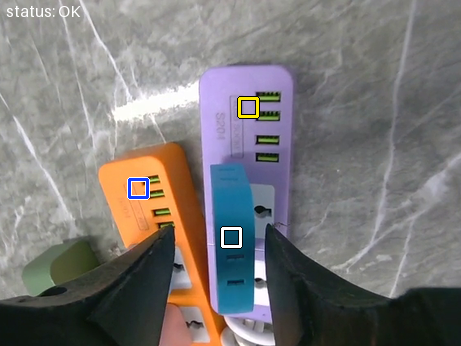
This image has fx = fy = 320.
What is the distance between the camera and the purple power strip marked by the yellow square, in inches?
6
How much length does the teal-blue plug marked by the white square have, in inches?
3
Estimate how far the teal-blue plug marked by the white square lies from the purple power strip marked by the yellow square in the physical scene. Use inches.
3
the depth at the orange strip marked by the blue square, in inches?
8
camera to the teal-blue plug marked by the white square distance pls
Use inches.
5
